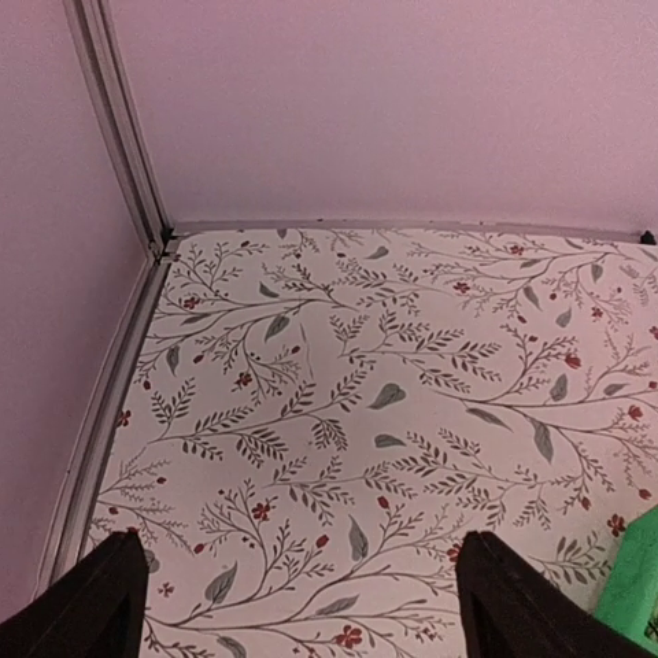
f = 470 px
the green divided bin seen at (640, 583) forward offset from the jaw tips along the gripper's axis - 0.04 metres
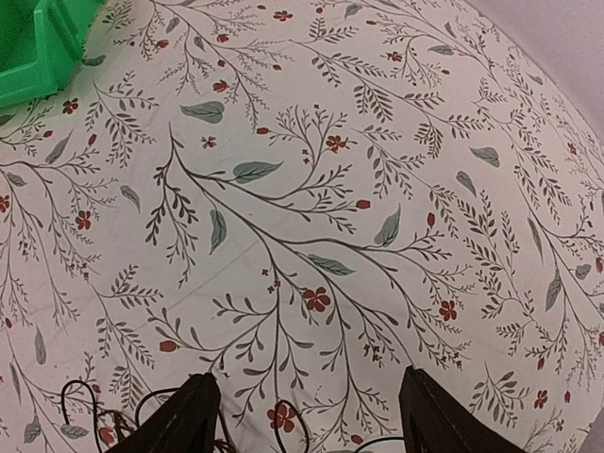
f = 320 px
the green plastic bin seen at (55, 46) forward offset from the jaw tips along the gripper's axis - 0.15 metres
